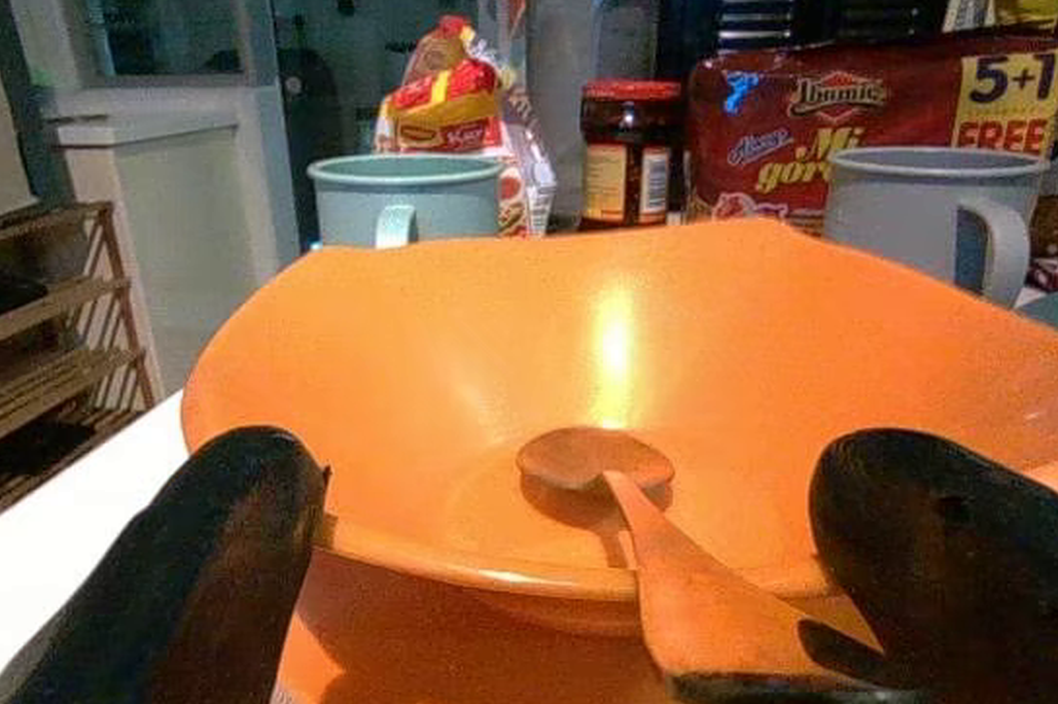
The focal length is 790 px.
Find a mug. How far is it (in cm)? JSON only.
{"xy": [940, 209], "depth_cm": 29.1}
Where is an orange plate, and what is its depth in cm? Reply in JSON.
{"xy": [740, 343], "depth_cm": 22.9}
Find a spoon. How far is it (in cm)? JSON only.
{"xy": [732, 646], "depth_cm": 7.5}
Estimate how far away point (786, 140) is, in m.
0.397
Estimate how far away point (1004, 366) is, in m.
0.167
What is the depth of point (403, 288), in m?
0.234
